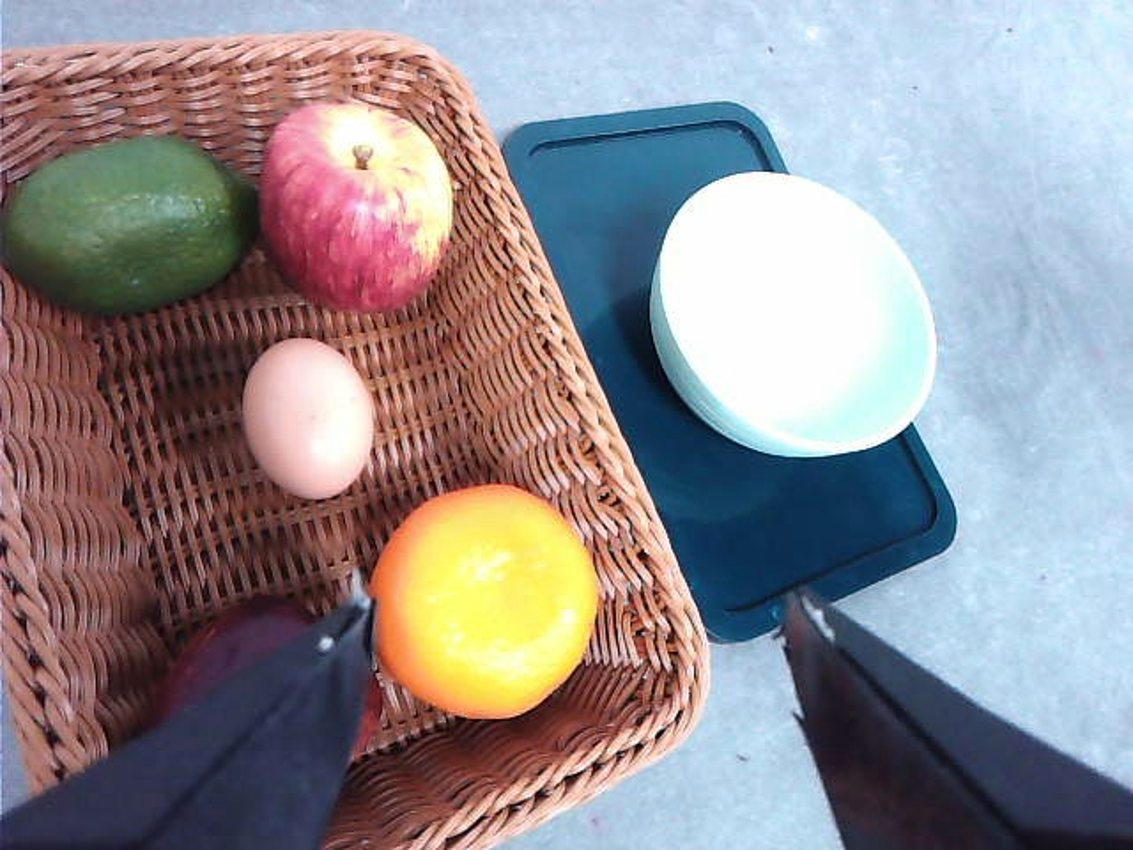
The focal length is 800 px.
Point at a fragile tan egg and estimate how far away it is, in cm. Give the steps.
Position in the image: (308, 418)
Edge pixels: (308, 339), (308, 498)
Apparent span = 498 - 339 = 159 px
Physical span ~ 5.8 cm
Distance from the camera = focal length * physical span / apparent span = 800 * 5.8 / 159 = 29.2 cm
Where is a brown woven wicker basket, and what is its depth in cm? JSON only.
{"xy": [107, 512], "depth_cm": 27.1}
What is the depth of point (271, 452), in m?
0.277
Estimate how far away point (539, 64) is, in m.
0.435
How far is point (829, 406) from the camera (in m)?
0.393
